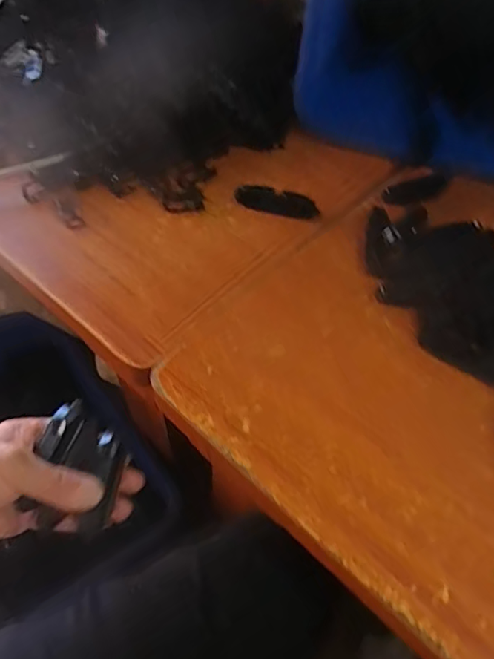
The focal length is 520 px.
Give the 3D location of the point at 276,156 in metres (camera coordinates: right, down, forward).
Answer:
(0.031, -0.185, 0.557)

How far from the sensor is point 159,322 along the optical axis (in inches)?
16.04

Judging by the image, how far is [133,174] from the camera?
1.695 feet

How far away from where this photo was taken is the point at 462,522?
33.6 cm

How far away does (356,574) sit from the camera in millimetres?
314

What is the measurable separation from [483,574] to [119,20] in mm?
584

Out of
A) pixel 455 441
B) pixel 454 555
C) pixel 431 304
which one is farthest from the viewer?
pixel 431 304

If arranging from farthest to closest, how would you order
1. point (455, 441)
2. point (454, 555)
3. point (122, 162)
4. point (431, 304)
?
point (122, 162) > point (431, 304) > point (455, 441) > point (454, 555)

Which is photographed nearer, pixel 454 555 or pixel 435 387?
pixel 454 555

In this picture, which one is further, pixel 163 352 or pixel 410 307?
pixel 410 307

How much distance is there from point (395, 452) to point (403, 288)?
149 mm

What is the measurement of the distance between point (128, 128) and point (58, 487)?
1.136 ft

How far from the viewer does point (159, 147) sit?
1.756 ft

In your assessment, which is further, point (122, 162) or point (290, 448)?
point (122, 162)

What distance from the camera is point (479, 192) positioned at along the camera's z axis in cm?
55.2

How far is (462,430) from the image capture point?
37.3 centimetres

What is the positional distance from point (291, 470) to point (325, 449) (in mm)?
28

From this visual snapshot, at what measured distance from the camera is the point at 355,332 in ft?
1.377

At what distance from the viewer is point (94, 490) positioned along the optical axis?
1.165 feet

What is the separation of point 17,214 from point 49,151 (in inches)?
2.78

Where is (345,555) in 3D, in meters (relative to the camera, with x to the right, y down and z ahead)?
(0.060, 0.139, 0.320)

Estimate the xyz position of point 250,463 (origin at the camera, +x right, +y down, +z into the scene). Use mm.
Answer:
(2, 90, 351)

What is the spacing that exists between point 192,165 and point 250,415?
0.290 metres
